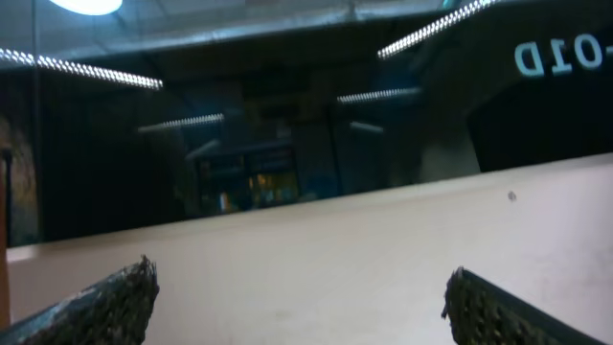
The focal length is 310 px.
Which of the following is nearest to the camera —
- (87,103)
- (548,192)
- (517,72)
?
(548,192)

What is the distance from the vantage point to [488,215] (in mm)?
668

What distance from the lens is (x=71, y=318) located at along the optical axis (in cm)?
6.2

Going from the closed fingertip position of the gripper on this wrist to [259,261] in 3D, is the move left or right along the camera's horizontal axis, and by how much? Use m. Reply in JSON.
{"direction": "left", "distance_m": 0.098}

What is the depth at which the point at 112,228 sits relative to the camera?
0.712m

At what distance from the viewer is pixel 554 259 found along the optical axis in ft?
2.146

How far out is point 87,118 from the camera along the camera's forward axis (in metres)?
0.785

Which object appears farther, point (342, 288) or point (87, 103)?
point (87, 103)

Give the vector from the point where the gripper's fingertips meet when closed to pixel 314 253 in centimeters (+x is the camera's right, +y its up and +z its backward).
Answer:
(1.7, -13.3, -55.2)

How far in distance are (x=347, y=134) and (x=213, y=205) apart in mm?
386

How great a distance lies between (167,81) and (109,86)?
0.146m

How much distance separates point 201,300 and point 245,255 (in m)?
0.124

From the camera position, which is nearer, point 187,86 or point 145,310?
point 145,310

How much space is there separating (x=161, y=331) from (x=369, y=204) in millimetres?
494

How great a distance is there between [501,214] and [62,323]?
770 mm

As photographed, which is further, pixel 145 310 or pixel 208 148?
pixel 208 148

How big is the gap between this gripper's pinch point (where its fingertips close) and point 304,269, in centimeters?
57.0

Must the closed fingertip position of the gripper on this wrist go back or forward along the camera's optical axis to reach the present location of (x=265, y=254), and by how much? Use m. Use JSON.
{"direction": "forward", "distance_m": 0.549}

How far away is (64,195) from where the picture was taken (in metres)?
0.732

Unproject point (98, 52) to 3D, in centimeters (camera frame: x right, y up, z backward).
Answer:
(-56.3, 32.6, -83.0)

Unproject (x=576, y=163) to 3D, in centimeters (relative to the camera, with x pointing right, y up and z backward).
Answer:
(62.6, 2.3, -71.5)

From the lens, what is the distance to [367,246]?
2.136 feet

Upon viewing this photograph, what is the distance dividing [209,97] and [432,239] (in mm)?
652

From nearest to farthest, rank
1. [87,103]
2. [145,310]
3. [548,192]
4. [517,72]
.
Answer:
[145,310] < [548,192] < [87,103] < [517,72]

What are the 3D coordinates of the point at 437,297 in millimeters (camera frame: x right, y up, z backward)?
(268, -256, -637)

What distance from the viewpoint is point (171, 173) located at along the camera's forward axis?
2.501 ft

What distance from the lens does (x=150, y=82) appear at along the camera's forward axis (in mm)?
825
